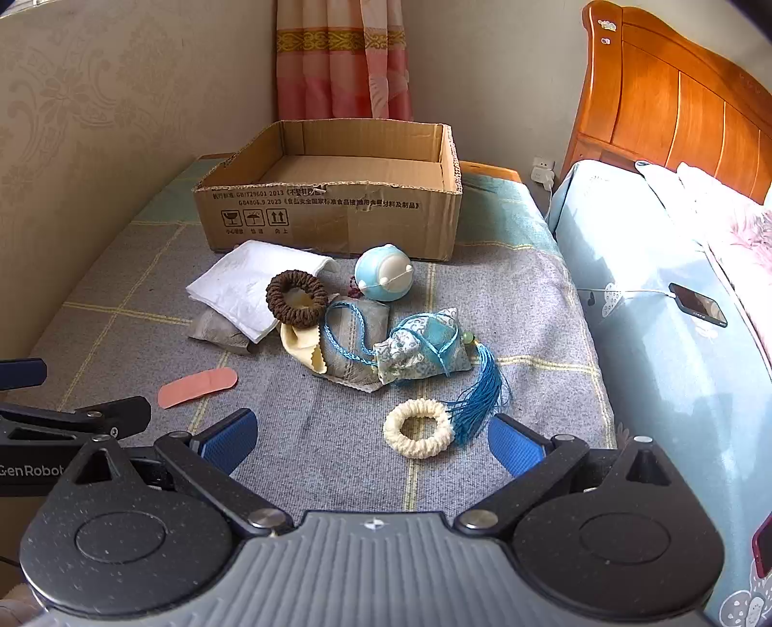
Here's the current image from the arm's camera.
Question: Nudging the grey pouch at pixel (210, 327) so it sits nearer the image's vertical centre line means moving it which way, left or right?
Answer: Right

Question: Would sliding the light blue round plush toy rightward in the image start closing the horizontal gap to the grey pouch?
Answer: No

